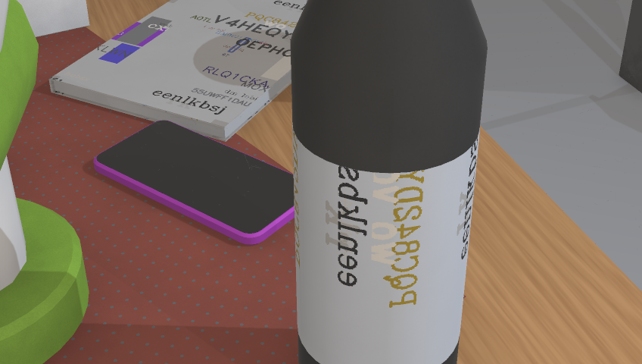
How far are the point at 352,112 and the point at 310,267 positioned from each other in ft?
0.282

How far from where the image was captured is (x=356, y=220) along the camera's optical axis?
1.284 feet

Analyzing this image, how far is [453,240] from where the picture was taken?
41.0cm

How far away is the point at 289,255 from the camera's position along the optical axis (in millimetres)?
576

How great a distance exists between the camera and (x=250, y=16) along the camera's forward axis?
81.5 cm

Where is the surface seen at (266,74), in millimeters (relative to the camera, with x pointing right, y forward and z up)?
(-40, 732, 78)

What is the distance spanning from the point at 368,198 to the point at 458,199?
0.039 metres

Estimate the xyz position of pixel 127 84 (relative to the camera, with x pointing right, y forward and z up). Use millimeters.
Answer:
(-139, 721, 70)

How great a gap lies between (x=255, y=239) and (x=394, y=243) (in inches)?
7.78

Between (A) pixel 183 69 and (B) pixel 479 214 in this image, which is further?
(A) pixel 183 69

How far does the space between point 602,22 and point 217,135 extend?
2.472 meters

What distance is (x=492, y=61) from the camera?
2745mm

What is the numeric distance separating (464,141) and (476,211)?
0.767ft

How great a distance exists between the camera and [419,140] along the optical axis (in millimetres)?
370

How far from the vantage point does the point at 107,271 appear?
22.27 inches

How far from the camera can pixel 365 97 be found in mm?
360

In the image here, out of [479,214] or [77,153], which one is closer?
[479,214]

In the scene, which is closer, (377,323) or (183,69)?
(377,323)

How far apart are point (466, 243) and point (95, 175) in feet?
0.998

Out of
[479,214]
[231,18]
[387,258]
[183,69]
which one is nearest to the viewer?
[387,258]

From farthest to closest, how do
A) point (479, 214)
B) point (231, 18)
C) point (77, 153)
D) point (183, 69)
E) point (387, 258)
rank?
1. point (231, 18)
2. point (183, 69)
3. point (77, 153)
4. point (479, 214)
5. point (387, 258)

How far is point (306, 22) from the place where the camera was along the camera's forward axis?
1.226ft

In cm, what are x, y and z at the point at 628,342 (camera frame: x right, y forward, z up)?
(15.9, 51.6, -8.3)
